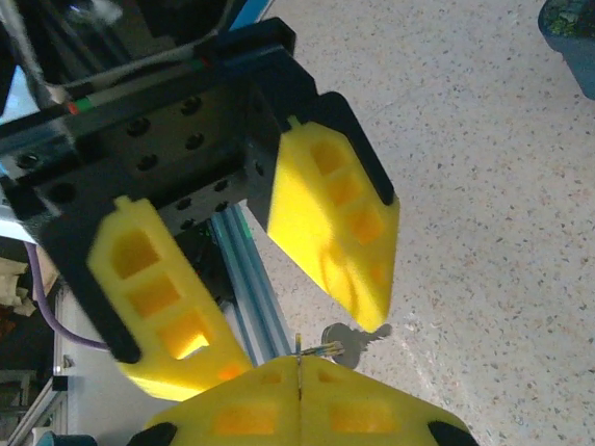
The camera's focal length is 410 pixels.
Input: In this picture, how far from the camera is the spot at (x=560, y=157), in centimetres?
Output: The camera is separated from the spot at (x=560, y=157) by 24.4 centimetres.
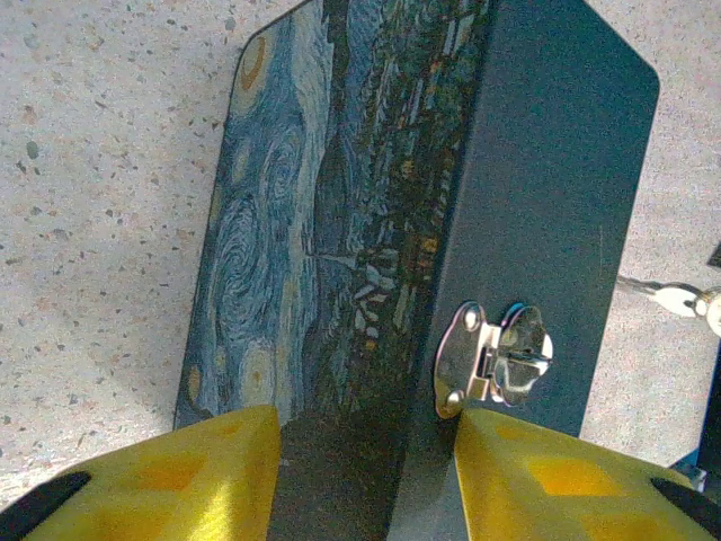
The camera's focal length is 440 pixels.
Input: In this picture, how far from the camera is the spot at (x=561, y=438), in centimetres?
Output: The camera is separated from the spot at (x=561, y=438) by 7.4 centimetres.
